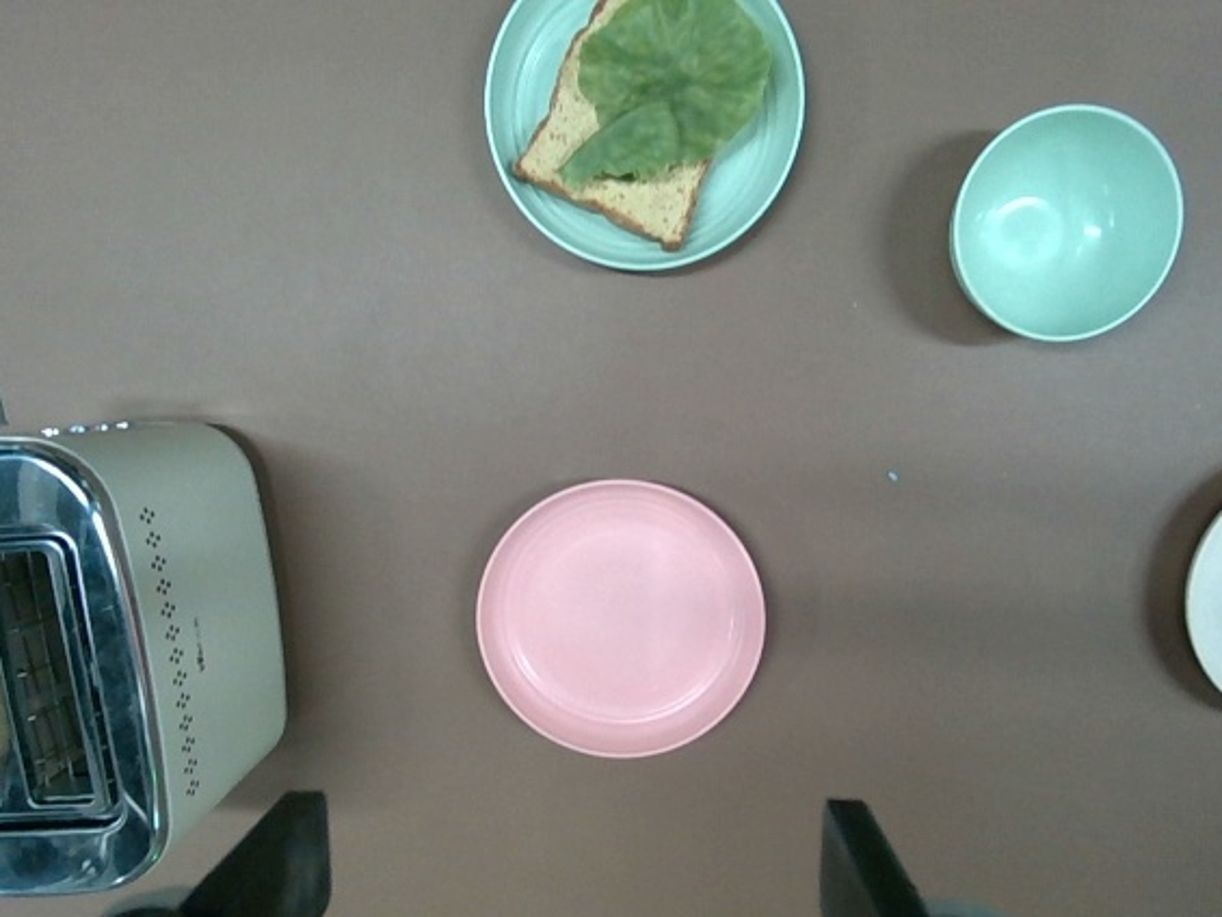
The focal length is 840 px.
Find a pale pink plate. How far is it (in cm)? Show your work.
Position in the image: (619, 593)
Edges: (479, 618), (764, 618)
Apparent span = 764 - 479 = 285 px
Real span ~ 19.9 cm
Depth = focal length * real span / apparent span = 840 * 19.9 / 285 = 58.7 cm
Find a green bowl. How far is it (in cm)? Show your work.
Position in the image: (1067, 221)
Edges: (963, 188), (1173, 258)
Apparent span = sqrt((1173 - 963)**2 + (258 - 188)**2) = 221 px
Real span ~ 13.3 cm
Depth = focal length * real span / apparent span = 840 * 13.3 / 221 = 50.6 cm
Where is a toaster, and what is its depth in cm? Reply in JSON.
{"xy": [100, 561], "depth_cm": 42.2}
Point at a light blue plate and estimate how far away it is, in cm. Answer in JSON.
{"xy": [749, 171], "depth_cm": 53.3}
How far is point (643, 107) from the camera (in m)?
0.507
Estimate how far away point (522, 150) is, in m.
0.533
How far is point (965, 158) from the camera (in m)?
0.536
